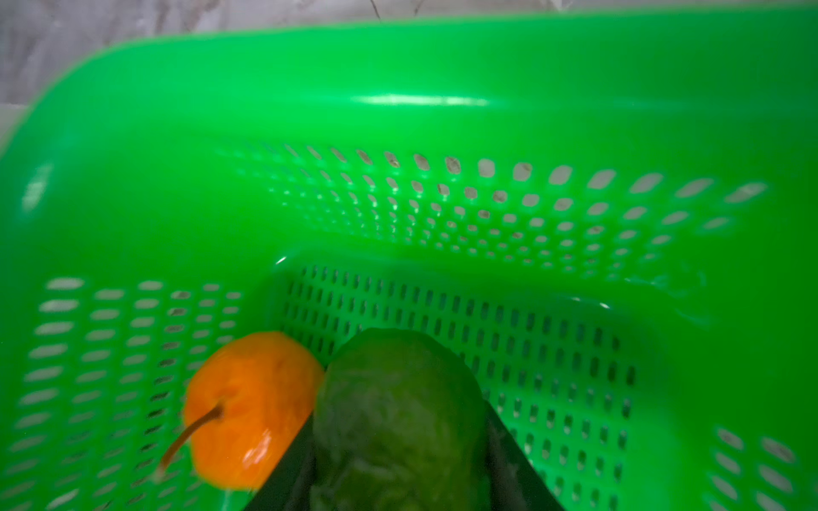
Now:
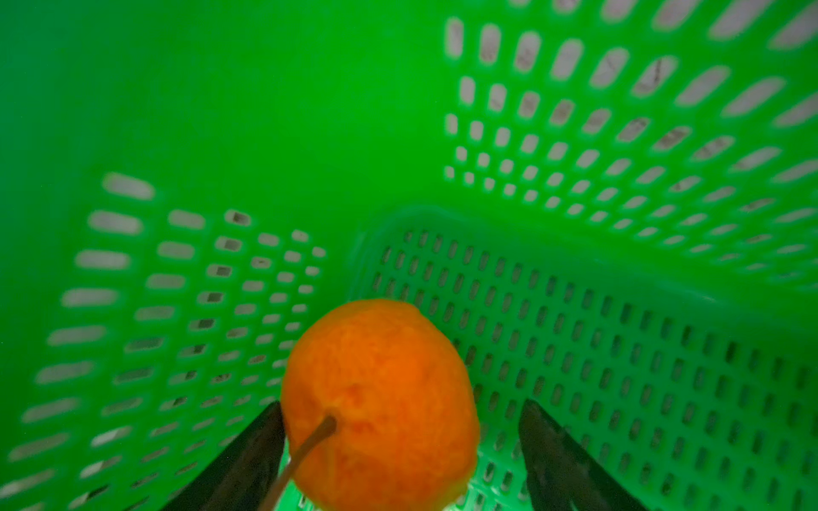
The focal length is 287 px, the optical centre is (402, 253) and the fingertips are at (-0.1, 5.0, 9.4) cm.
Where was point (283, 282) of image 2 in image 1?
[202, 321]
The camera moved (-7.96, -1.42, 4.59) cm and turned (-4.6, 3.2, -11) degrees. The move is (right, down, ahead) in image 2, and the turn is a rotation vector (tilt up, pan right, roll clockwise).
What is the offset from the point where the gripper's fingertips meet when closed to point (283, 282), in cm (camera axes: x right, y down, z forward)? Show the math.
Same point in image 1: (202, 321)
Lens distortion: small
Corrected for the turn = (202, 321) rotated by (4.6, -3.2, 11) degrees = (172, 258)
Disparity in x = 172 − 283 = -111 px
Pixels from centre = 172 − 402 = -230 px
Depth = (focal length × move right − pixels from centre × move ahead) / disparity = (287 × (-7.96) − (-230) × 4.59) / (-111) = (-2284.52 − (-1055.7)) / (-111) = -1228.82 / (-111) = 11.1 cm
Right of the camera = (x − centre x) × depth / focal length = (283 − 402) × 11.1 / 287 = -4.6 cm
Down from the camera = (y − centre y) × depth / focal length = (282 − 253) × 11.1 / 287 = 1.1 cm
Offset = (right, down, depth) − fingertips = (-4.6, 1.1, 11.1) − (-0.1, 5.0, 9.4) = (-4.5, -3.9, 1.7) cm
If I closed now, would that point be between the fingertips? no
